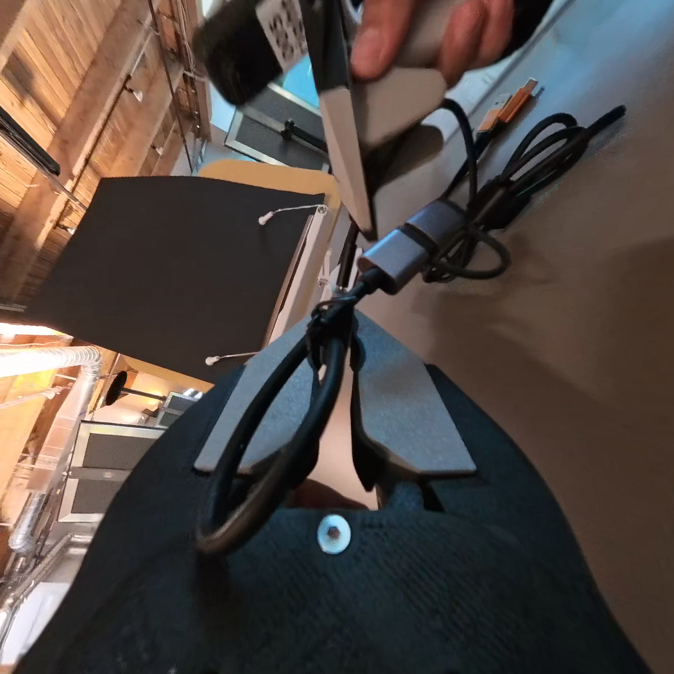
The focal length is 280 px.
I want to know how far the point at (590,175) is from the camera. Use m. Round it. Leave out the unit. 0.15
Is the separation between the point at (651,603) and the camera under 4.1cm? no
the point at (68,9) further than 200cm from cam yes
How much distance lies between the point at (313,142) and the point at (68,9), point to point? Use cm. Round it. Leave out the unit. 430
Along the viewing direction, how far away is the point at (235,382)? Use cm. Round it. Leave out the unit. 9
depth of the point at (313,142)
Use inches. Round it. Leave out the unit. 34
